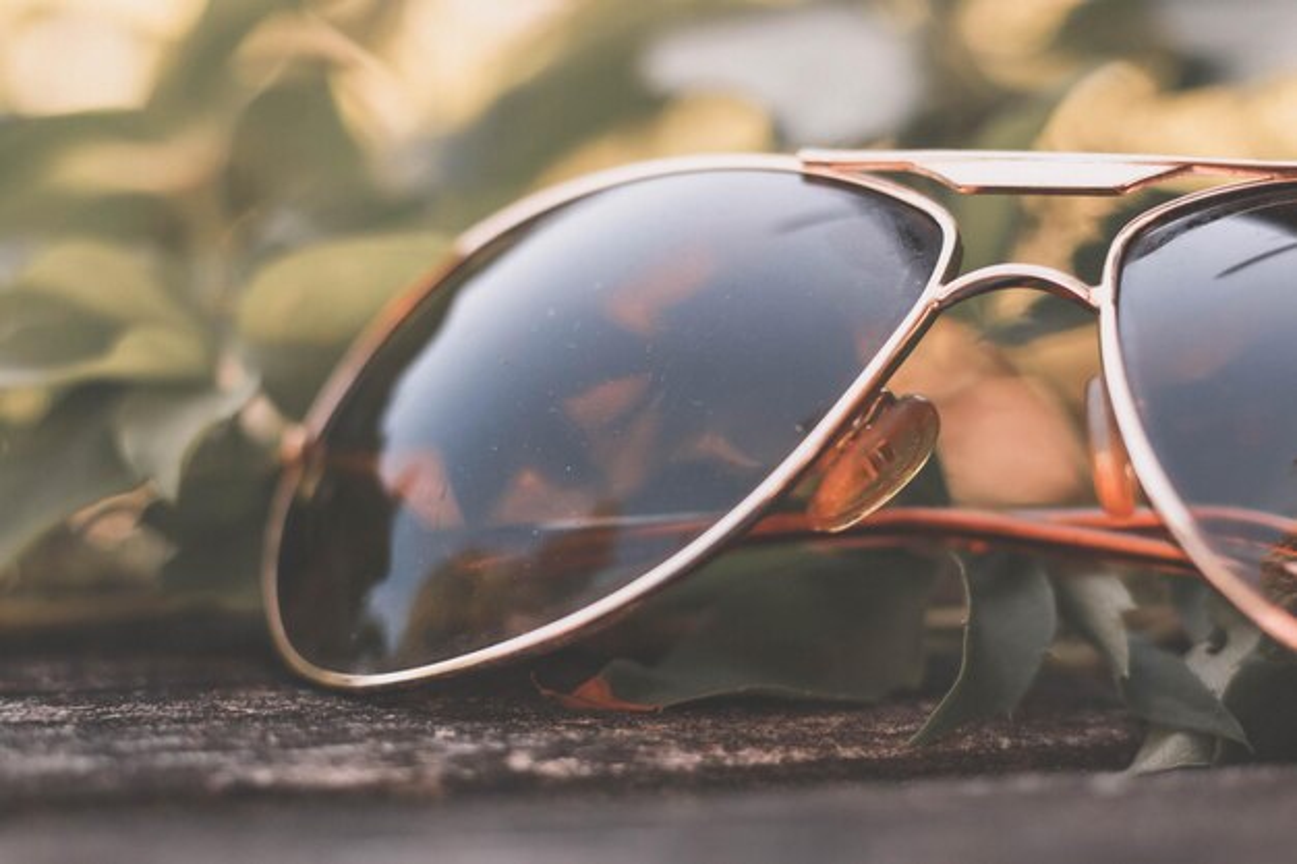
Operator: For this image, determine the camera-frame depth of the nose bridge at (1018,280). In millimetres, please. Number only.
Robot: 183
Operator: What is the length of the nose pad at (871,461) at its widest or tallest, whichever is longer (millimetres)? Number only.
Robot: 14
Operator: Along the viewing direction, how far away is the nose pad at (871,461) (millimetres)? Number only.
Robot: 182
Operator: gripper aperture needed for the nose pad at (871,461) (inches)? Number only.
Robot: 0.3
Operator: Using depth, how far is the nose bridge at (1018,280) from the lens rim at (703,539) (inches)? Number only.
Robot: 1.4
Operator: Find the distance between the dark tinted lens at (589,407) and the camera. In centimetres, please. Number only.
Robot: 18.2
